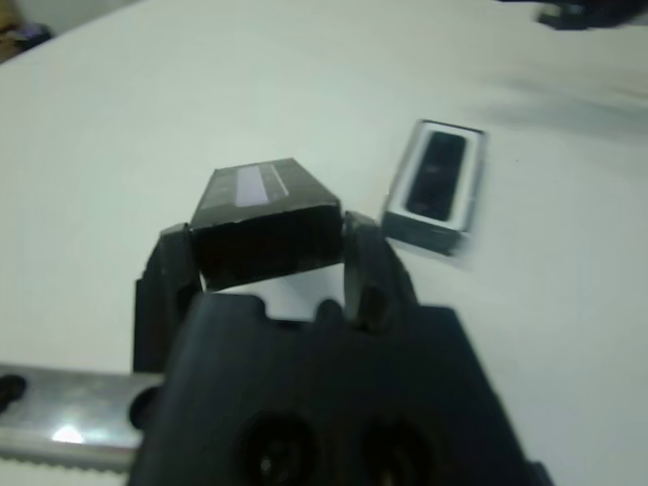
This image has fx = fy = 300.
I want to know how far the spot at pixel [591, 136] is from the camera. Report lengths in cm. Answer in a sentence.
In camera coordinates, the spot at pixel [591, 136] has a depth of 26 centimeters.

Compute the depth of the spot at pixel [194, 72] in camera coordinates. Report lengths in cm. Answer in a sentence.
In this image, the depth of the spot at pixel [194, 72] is roughly 33 centimeters.

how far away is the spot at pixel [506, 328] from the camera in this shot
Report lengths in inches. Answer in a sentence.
The spot at pixel [506, 328] sits 6 inches from the camera.

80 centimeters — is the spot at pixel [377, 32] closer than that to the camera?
Yep

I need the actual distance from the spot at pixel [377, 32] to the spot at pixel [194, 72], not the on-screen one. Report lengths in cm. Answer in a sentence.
In the real scene, the spot at pixel [377, 32] and the spot at pixel [194, 72] are separated by 24 centimeters, point to point.

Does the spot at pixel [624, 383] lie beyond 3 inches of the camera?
Yep

